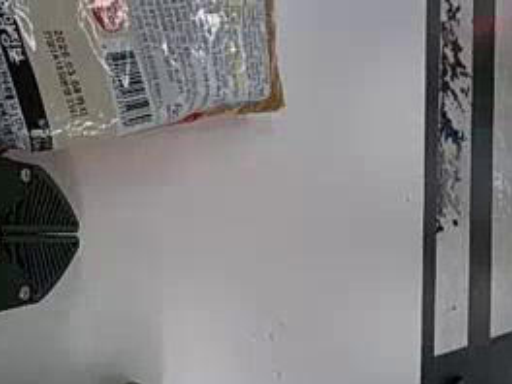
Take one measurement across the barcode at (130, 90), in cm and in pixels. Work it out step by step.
True span ≈ 3.2 cm
Endpoints: (121, 52), (139, 125)
Span in pixels = √((139 − 121)² + (125 − 52)²) = 75 px
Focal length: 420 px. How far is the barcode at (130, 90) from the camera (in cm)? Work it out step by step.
Depth = focal length × true span / span in pixels = 420 × 3.2 / 75 = 17.9 cm
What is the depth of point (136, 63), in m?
0.186
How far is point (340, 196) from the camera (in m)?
0.351
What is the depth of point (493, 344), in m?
2.560
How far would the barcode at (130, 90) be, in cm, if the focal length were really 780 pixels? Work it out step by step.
Depth = focal length × true span / span in pixels = 780 × 3.2 / 75 = 33.3 cm
